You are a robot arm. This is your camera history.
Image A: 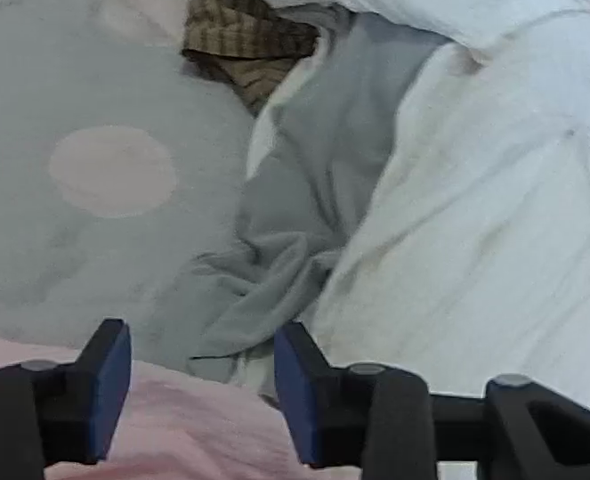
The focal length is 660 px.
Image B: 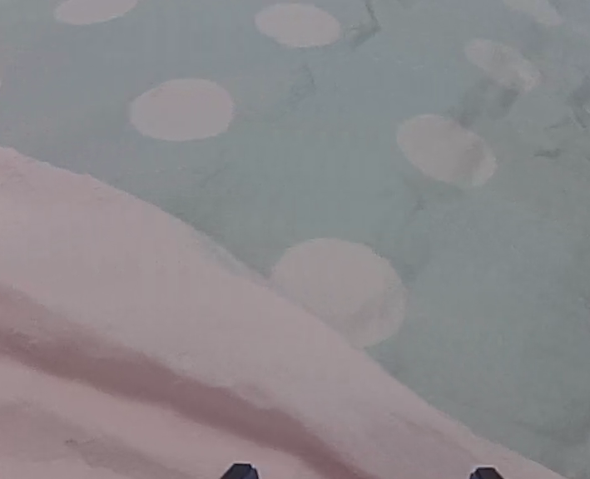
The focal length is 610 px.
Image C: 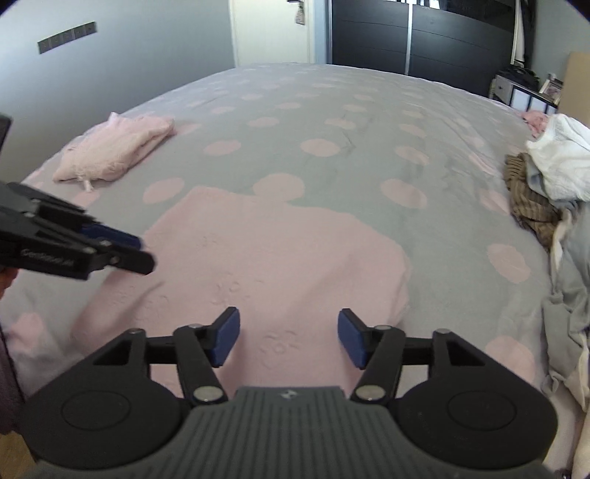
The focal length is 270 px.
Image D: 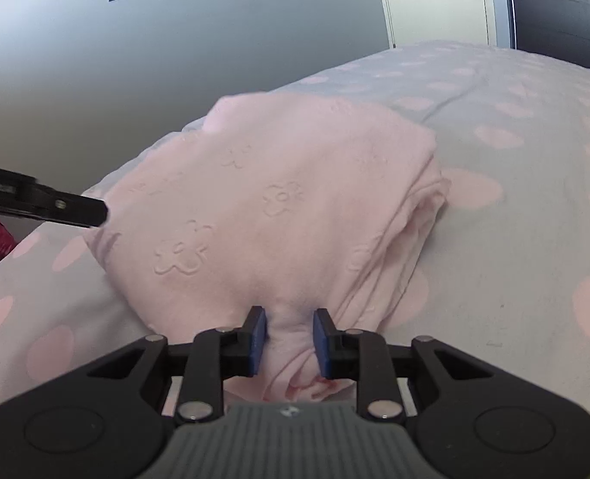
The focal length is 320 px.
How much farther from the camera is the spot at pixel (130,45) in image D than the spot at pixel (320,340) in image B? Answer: 797 millimeters
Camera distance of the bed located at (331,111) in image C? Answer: ~647 millimeters
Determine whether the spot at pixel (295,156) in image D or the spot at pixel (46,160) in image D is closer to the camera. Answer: The spot at pixel (295,156) in image D
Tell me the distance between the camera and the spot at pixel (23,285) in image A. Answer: ~306 millimeters
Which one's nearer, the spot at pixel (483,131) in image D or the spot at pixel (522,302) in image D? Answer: The spot at pixel (522,302) in image D
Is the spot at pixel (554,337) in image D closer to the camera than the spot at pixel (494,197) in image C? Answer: Yes
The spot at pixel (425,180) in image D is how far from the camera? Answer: ~174 millimeters
